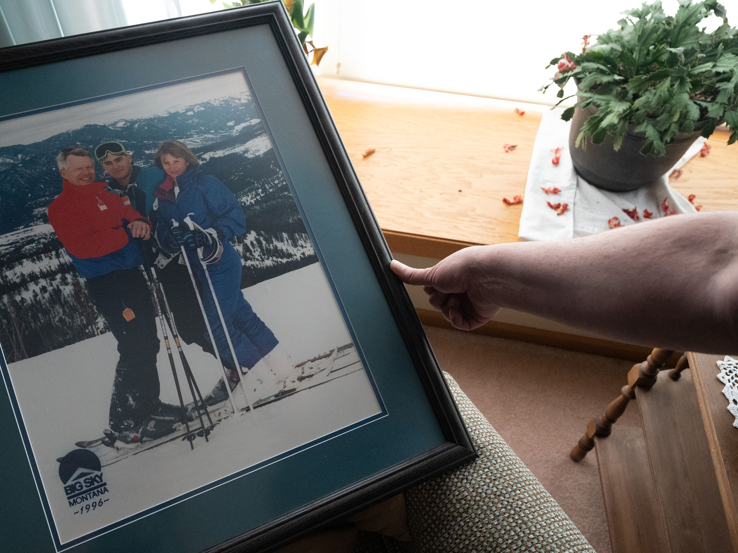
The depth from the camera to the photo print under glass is 51 cm.
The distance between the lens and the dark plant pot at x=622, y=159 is 84 cm.
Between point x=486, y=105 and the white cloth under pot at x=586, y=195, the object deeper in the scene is point x=486, y=105.
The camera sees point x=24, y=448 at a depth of 46 cm.
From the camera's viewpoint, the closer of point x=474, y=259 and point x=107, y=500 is point x=107, y=500.
